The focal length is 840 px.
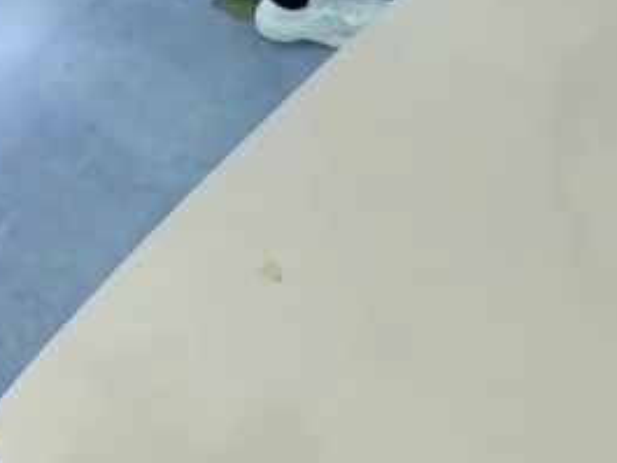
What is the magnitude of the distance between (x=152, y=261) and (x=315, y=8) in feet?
3.956

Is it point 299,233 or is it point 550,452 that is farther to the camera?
point 299,233

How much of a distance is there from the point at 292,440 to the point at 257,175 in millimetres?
221

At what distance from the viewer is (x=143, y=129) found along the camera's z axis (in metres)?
1.854

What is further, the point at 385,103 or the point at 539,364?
the point at 385,103

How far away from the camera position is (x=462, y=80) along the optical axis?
2.291ft

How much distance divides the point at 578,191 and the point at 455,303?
0.134 metres

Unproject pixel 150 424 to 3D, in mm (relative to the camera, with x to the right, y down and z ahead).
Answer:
(-122, 143, 617)

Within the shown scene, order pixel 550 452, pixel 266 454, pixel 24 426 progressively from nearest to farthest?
pixel 550 452 → pixel 266 454 → pixel 24 426

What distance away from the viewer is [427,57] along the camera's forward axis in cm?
71.5

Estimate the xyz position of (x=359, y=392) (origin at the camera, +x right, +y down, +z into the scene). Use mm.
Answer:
(35, 115, 599)

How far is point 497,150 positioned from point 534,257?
9.8cm

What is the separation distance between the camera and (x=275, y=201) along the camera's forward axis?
67.9 centimetres

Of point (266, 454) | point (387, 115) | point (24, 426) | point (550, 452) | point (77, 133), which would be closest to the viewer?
point (550, 452)

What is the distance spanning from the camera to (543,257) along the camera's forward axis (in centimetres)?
61.7

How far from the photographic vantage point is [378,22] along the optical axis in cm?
74.1

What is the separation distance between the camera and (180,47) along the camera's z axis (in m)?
1.936

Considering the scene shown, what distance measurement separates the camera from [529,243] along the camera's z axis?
24.57 inches

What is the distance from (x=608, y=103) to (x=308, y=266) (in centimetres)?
28.2

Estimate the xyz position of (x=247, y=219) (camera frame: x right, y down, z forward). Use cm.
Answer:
(-4.9, -0.9, 67.6)

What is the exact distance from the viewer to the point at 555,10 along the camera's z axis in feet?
2.345

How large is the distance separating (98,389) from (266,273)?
160 millimetres

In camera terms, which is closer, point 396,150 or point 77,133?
point 396,150
